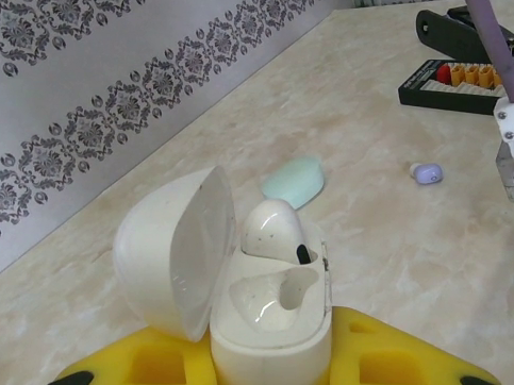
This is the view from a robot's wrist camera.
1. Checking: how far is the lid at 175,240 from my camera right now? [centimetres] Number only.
6.7
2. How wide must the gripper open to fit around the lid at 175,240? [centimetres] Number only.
2.0
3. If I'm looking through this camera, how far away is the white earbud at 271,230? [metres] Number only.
0.086
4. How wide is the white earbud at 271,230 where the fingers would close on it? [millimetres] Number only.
13
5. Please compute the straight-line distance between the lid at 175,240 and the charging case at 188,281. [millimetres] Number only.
7
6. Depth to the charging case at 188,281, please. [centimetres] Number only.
6.8
